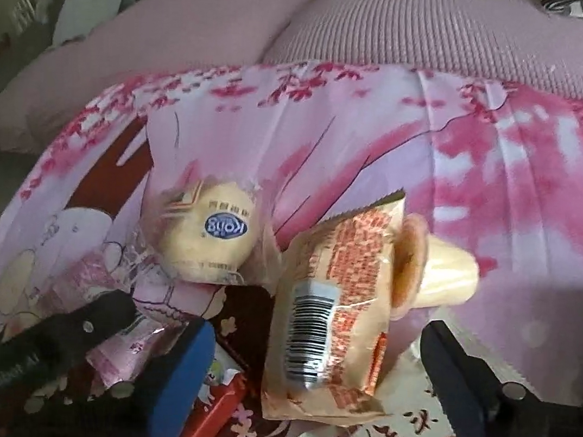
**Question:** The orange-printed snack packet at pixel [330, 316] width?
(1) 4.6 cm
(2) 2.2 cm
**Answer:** 1

